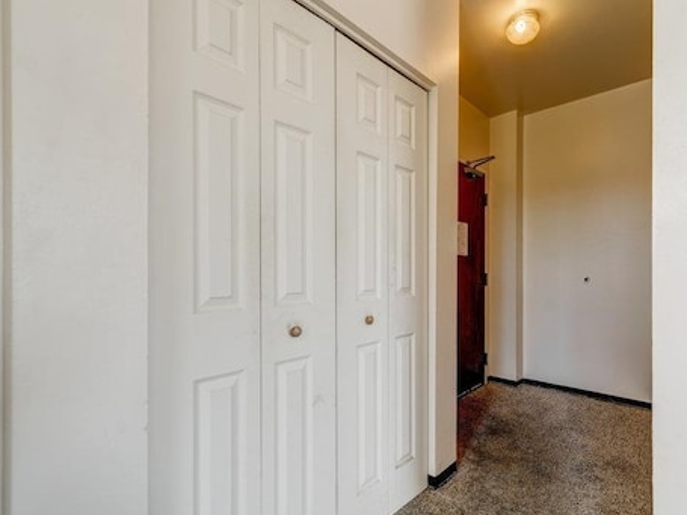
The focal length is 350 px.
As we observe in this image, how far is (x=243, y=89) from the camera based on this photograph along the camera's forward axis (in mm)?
1110

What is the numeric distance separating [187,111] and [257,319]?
631 millimetres

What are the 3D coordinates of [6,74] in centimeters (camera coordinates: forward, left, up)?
(77, 64, 36)

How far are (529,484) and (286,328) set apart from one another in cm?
160

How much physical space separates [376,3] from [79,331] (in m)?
1.54

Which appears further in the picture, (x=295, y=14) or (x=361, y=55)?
(x=361, y=55)

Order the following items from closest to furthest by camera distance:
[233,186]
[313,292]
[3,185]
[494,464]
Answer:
[3,185], [233,186], [313,292], [494,464]

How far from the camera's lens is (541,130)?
3217 mm

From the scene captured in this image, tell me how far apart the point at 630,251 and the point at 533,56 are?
1786 mm

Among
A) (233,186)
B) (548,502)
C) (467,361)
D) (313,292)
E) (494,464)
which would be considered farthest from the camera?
(467,361)

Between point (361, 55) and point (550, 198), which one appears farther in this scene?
point (550, 198)

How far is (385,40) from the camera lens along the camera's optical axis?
1.48 metres

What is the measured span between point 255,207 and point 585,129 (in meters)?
3.22

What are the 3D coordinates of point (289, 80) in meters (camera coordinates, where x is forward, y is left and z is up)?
(1.22, 0.17, 0.61)

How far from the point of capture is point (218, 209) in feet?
3.53

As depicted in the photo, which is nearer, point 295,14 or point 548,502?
point 295,14

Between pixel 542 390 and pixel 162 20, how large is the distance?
370 cm

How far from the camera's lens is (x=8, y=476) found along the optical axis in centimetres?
78

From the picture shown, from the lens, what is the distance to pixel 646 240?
8.38 ft

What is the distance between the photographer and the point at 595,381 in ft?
9.42

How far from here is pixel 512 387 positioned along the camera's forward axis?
10.6 feet

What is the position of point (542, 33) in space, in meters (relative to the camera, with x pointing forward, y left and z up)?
(2.14, -1.35, 1.51)

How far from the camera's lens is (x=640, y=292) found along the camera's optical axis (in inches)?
102
